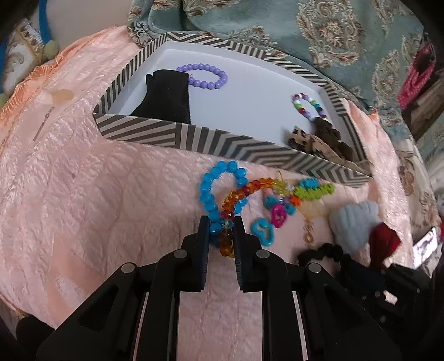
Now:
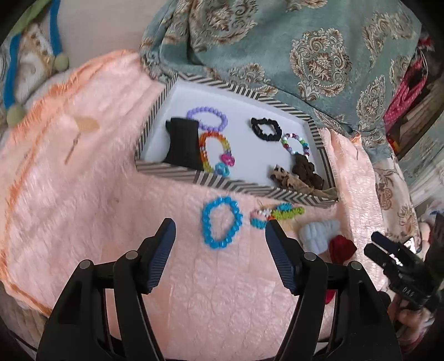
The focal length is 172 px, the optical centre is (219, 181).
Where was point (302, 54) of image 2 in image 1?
[310, 18]
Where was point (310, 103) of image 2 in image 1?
[323, 72]
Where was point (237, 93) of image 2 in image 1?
[239, 52]
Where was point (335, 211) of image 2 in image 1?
[368, 192]
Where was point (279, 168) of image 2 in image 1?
[299, 131]
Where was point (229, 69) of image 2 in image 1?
[228, 32]
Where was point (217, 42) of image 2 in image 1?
[213, 6]
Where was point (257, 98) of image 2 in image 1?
[263, 58]
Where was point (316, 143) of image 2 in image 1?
[337, 109]
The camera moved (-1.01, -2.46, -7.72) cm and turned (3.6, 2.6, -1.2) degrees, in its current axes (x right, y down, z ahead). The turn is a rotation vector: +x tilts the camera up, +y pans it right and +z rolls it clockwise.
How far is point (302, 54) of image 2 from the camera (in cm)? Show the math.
In image 1: (310, 18)
Lens distortion: too large to triangulate
Depth ≈ 32.3 cm
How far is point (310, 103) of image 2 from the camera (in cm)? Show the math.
In image 1: (323, 72)
Lens distortion: too large to triangulate
Depth ≈ 41.6 cm
